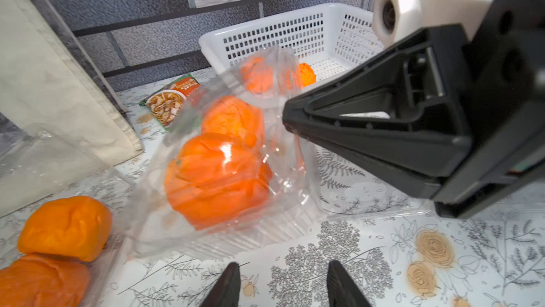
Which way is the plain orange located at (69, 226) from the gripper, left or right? Relative to the gripper, the plain orange located at (69, 226) is on the left.
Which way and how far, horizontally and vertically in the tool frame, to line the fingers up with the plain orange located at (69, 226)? The alignment correction needed for the plain orange located at (69, 226) in the gripper's frame is 20cm to the left and 6cm down.
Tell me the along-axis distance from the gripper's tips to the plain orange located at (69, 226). The approach depth from the fingertips to the plain orange located at (69, 226) is about 8cm.
